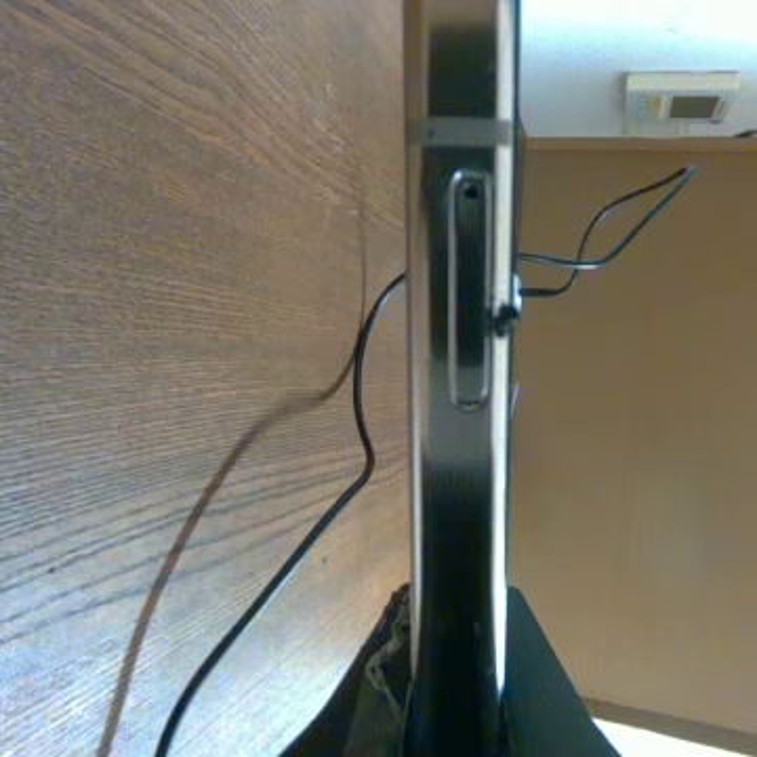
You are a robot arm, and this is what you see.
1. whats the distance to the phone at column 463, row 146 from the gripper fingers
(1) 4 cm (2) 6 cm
2
